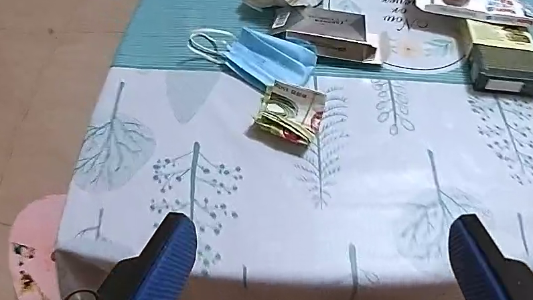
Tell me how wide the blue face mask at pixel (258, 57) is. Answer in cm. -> 5.2 cm
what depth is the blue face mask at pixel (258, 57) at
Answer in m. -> 0.422 m
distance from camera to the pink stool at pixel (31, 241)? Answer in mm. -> 589 mm
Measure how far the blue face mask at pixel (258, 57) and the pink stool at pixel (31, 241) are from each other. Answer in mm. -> 582 mm
